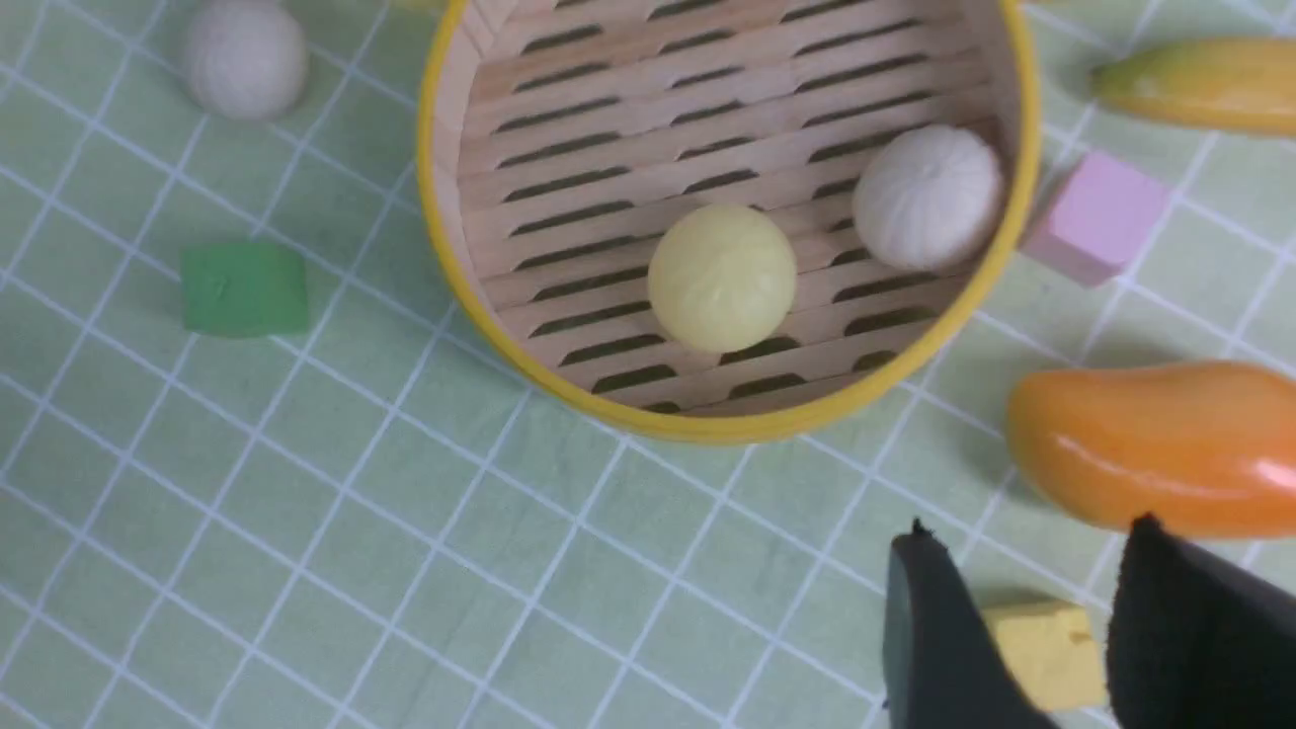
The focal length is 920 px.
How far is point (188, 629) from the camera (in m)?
0.42
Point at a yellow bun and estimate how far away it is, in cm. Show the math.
Pixel: (722, 271)
Endpoints: (648, 278), (795, 278)
Size in pixels = 795 - 648 = 147 px
True size ~ 5.5 cm
Distance = focal length * true size / size in pixels = 920 * 5.5 / 147 = 34.4 cm
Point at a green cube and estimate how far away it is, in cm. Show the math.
Pixel: (240, 276)
Endpoints: (242, 242), (248, 336)
Size in pixels = sqrt((248 - 242)**2 + (336 - 242)**2) = 94 px
True size ~ 4.0 cm
Distance = focal length * true size / size in pixels = 920 * 4.0 / 94 = 39.1 cm
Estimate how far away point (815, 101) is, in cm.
37.4
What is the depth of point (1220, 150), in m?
0.38
